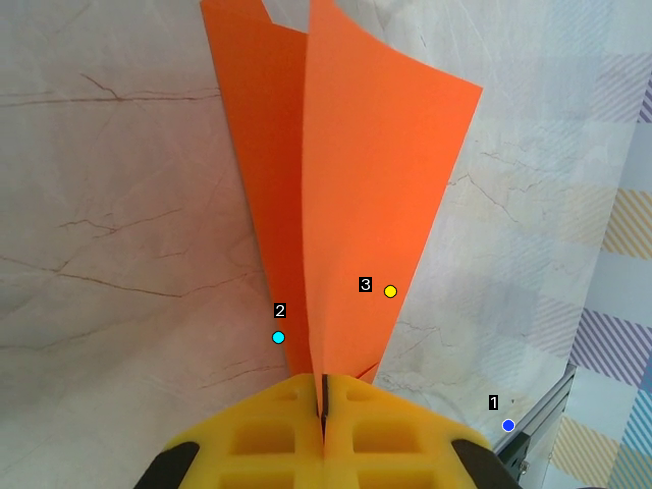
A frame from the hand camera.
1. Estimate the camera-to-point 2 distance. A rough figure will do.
I'd say 14 cm.
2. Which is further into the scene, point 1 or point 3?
The more distant is point 1.
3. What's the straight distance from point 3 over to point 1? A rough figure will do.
That's roughly 31 cm.
